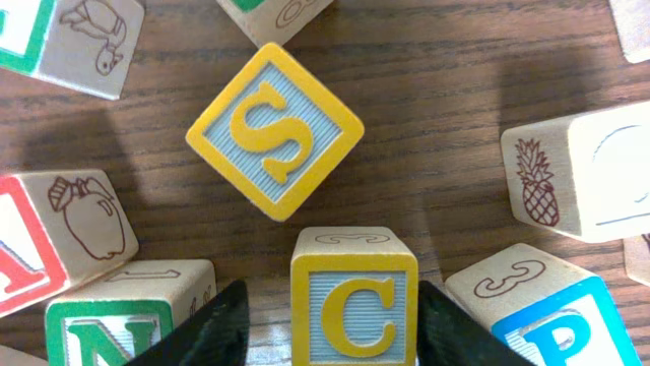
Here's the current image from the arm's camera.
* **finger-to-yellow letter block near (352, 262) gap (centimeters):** 3
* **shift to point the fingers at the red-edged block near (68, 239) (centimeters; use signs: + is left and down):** 6, -3
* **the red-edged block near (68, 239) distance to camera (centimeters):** 8
